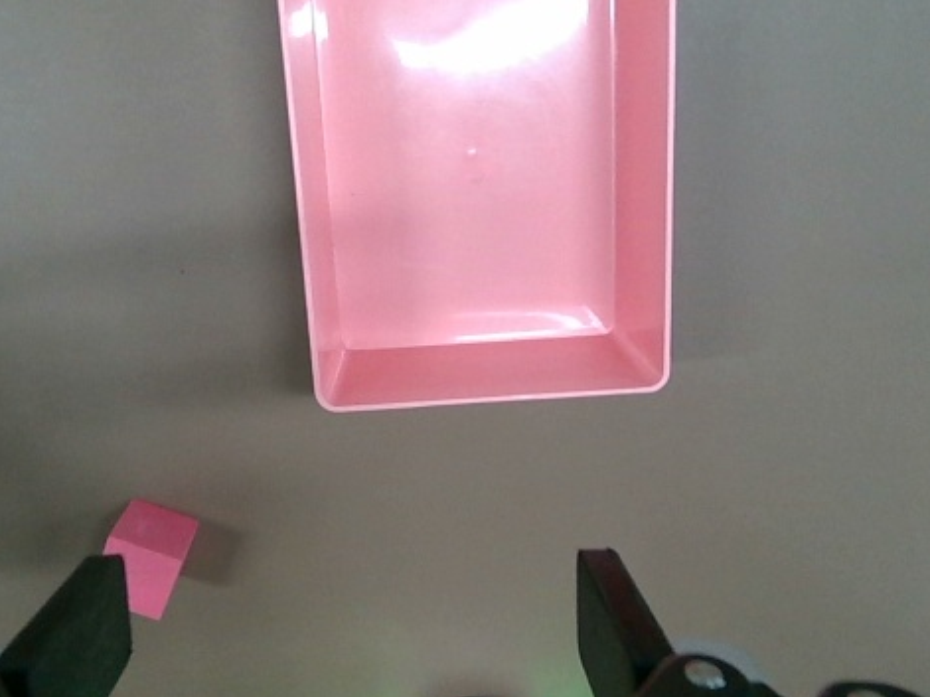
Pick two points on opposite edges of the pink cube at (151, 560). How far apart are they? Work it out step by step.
True span ≈ 6.1 cm
Edge pixels: (108, 543), (179, 571)
Span in the image = √((179 - 108)² + (571 - 543)²) = 76 px
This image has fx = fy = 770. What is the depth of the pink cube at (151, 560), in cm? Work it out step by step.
Distance = focal length × true span / span in the image = 770 × 6.1 / 76 = 61.8 cm
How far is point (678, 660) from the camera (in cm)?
10.9
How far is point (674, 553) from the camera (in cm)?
66.4
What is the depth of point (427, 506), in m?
0.654
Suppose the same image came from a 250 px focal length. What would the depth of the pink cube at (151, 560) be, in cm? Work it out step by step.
Distance = focal length × true span / span in the image = 250 × 6.1 / 76 = 20.1 cm
